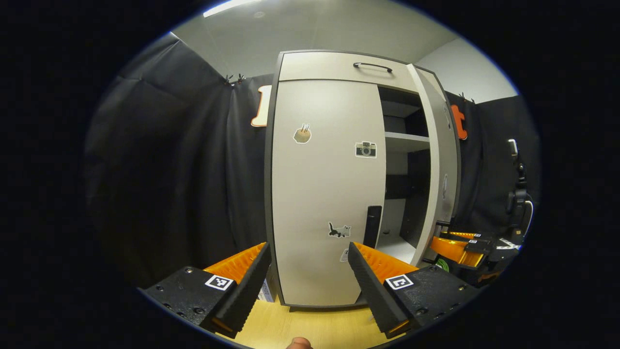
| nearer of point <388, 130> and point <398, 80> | Point <398, 80>. |
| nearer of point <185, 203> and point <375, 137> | Point <375, 137>. |
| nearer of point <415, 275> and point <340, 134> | Point <415, 275>. |
